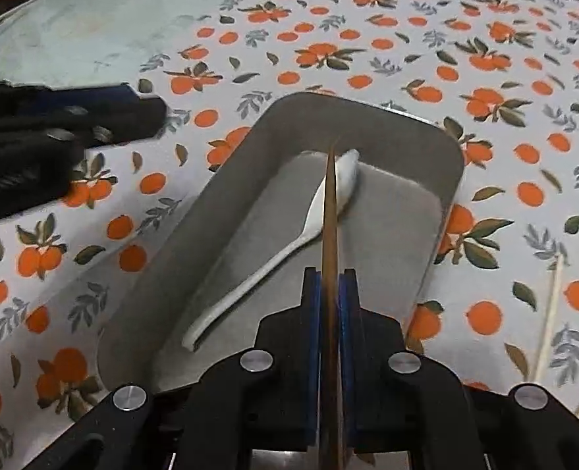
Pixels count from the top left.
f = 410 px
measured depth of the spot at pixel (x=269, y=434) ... 7 cm
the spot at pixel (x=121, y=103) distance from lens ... 14 cm
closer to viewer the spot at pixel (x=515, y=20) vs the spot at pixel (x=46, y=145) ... The spot at pixel (x=46, y=145)
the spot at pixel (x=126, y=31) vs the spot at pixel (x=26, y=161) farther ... The spot at pixel (x=126, y=31)
